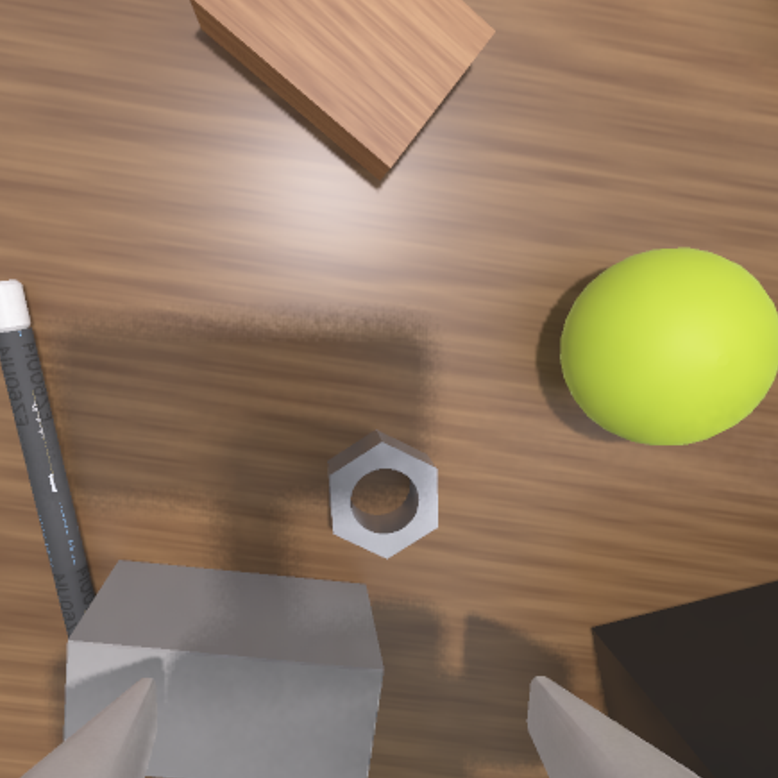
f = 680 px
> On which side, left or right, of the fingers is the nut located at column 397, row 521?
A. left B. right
B
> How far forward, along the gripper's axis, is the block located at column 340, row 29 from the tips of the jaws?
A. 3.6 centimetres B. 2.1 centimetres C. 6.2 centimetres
A
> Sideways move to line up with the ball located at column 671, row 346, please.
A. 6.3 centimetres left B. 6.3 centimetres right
B
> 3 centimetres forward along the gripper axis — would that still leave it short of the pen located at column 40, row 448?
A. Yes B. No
A
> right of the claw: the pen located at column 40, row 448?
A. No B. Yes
A
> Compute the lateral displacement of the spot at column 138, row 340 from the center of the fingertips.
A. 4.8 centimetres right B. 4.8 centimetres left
B
